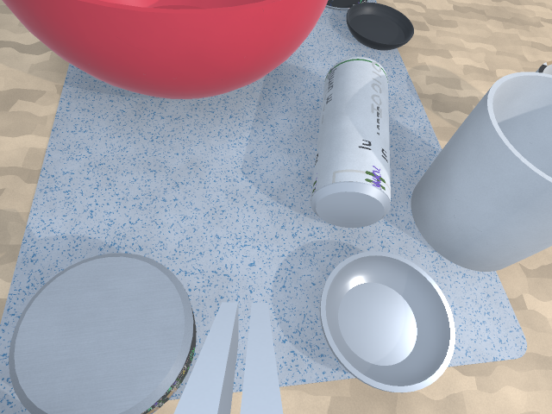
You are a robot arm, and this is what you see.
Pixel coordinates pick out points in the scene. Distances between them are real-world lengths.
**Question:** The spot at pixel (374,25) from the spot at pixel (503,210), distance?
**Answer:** 28.6 centimetres.

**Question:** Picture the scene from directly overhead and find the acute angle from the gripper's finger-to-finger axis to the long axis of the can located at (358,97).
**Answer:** 82°.

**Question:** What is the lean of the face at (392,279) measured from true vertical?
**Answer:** 53°.

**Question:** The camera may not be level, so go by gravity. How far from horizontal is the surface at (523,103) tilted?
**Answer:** 90°.

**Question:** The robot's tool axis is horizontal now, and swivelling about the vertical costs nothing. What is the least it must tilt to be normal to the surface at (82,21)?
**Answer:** 1°.

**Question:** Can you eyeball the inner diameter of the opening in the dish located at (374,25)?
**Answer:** 7.3 centimetres.

